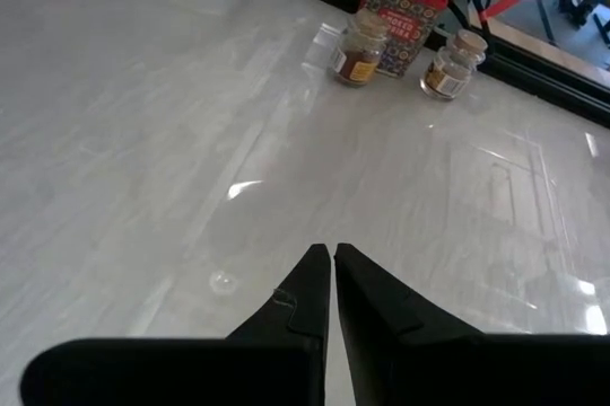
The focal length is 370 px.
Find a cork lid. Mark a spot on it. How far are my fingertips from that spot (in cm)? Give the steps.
Where the fingertips would meet: pixel (340, 264), depth ≈ 10.9 cm
Cork lid: pixel (468, 41), depth ≈ 33.0 cm
Ahead = object depth - fingertip depth = 33.0 - 10.9 = 22.1 cm
Right of the fingertips ≈ 13.7 cm
Down from the fingertips ≈ -16.3 cm
Total distance = √(ahead² + right² + down²) = √(22.1² + 13.7² + (-16.3)²) = 30.7 cm
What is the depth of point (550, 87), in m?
0.43
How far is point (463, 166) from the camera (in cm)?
31.9
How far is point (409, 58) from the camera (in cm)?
35.6
